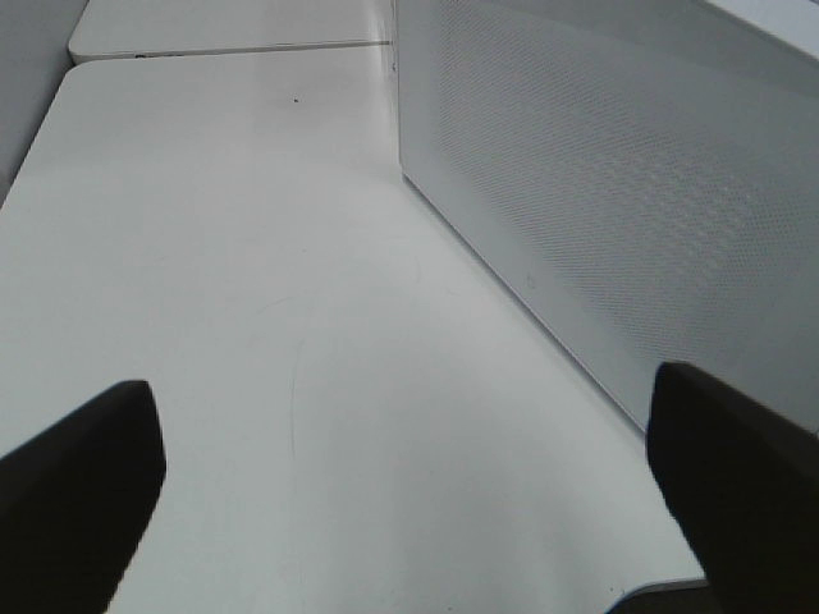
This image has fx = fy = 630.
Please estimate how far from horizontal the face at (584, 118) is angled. 89°.
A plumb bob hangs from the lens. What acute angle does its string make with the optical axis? 38°.
